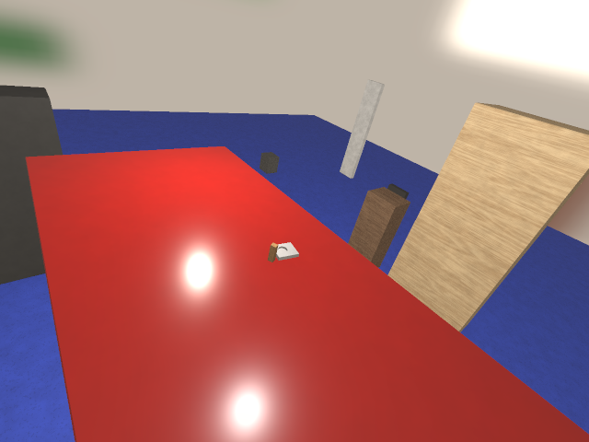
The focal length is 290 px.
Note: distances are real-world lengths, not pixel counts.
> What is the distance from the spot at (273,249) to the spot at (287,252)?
64 millimetres.
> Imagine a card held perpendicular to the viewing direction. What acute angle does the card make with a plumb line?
32°.
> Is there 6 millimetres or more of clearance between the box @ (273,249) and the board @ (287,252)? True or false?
True.
